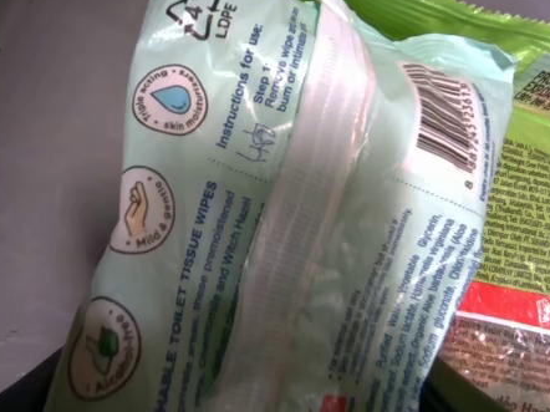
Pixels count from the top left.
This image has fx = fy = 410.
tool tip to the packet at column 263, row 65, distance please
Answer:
2.4 in
